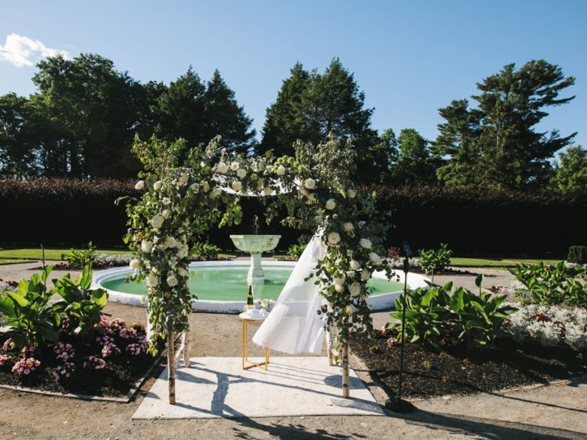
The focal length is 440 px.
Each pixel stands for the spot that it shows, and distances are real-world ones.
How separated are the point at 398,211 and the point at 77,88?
35767 mm

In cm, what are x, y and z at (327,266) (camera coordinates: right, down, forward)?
(36, 51, 491)

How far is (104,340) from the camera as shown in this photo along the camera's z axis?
572 cm

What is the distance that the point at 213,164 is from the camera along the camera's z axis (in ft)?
16.3

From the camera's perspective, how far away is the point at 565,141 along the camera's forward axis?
4234 centimetres

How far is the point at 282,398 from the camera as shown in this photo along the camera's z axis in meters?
4.94

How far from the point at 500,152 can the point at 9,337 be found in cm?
4333

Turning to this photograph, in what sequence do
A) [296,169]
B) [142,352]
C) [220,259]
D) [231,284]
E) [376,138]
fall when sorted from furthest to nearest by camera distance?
[376,138], [220,259], [231,284], [142,352], [296,169]

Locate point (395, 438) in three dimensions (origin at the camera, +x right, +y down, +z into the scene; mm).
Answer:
(930, 2003, 4102)

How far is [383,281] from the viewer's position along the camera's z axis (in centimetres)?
1376

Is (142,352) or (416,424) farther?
(142,352)

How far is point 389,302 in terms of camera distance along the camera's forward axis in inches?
392

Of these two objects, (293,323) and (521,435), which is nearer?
(521,435)

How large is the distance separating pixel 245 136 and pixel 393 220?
21.2 metres

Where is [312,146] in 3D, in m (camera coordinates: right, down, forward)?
(0.20, -0.80, 4.84)

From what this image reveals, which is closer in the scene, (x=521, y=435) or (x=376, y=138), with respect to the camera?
(x=521, y=435)

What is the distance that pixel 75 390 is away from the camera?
4771mm

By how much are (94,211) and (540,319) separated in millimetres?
22835

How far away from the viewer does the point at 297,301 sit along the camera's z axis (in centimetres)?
551

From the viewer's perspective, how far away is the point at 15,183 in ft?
81.8

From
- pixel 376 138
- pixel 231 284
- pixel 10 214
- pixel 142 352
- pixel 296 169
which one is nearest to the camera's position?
pixel 296 169

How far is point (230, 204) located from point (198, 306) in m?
4.61

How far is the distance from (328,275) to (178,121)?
34.9 m
